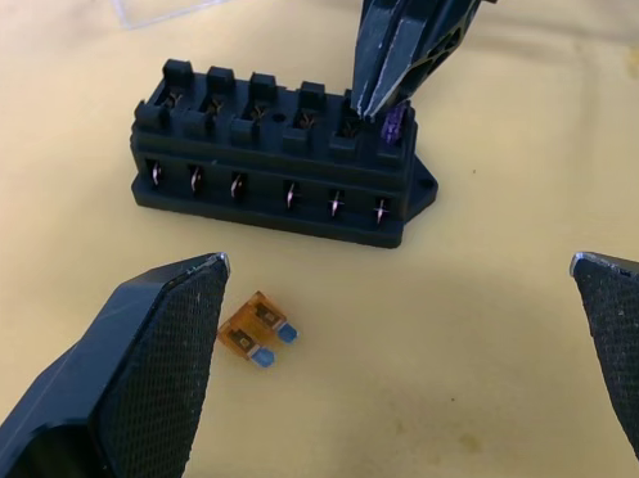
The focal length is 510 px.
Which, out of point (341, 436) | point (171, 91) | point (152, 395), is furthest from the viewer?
point (171, 91)

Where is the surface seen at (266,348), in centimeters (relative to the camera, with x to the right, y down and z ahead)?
(-1.5, 3.2, 14.9)

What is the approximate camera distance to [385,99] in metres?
0.158

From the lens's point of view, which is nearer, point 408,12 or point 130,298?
point 130,298

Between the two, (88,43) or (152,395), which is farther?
(88,43)

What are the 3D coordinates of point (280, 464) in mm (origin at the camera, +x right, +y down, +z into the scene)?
(-10, 58, 131)

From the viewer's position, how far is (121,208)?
0.184 meters

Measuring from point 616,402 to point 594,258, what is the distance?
2.6cm

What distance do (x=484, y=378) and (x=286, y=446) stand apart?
57 mm

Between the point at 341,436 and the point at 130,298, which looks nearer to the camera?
the point at 130,298

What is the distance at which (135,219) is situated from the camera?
0.182 m

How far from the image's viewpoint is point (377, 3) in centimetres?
15.3

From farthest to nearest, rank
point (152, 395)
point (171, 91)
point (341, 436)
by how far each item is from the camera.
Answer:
point (171, 91) > point (341, 436) > point (152, 395)

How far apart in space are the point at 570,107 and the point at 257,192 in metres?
0.135

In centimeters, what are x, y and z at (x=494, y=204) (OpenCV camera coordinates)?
(6.2, -1.2, 17.6)

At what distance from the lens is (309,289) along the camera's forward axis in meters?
0.162

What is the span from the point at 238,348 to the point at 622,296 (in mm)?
102

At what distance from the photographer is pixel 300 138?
16.1 cm

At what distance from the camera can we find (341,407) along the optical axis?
0.456ft

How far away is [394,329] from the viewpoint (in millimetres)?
152

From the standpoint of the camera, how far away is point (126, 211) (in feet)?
0.603

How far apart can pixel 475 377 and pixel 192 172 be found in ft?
0.372
